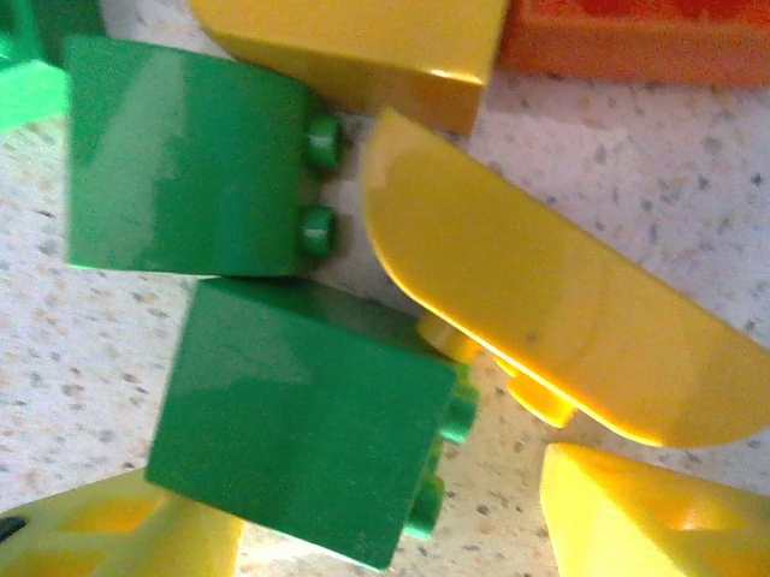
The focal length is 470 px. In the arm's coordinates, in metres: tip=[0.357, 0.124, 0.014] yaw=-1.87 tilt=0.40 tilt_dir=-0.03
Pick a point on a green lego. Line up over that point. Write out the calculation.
Green lego: at (201, 155)
Where the gripper would land: (393, 468)
Gap right in the picture ≈ -0.025 m
Gap up in the picture ≈ 0.056 m
Picture right, in the arm's axes = (cos(yaw), sin(yaw)) = (cos(-1.87), sin(-1.87)) = (-0.295, -0.956)
Picture up, in the arm's axes = (-sin(yaw), cos(yaw)) = (0.956, -0.295)
Move = gap right × picture right + gap up × picture up = -0.025 × (-0.295, -0.956) + 0.056 × (0.956, -0.295) = (0.061, 0.007) m
Goal = tip + move = (0.357, 0.124) + (0.061, 0.007) = (0.418, 0.131) m
Length of the move = √(0.061² + 0.007²) = 0.061 m
Already lined up (within 0.02 m)? 0.061 ≥ 0.02, so no
